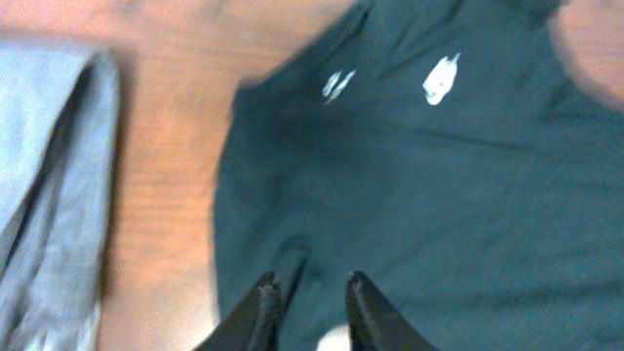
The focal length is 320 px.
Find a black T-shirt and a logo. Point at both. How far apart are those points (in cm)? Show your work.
Black T-shirt: pixel (421, 167), depth ≈ 30.0 cm
Logo: pixel (441, 79), depth ≈ 32.2 cm
Offset across the image ≈ 9.4 cm
Depth offset = 32.2 − 30.0 = 2.2 cm
Total distance = √(offset across the image² + depth offset²) = √(9.4² + 2.2²) = 9.7 cm
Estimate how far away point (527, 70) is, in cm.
33.4
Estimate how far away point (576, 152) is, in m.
0.320
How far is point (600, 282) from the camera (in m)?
0.295
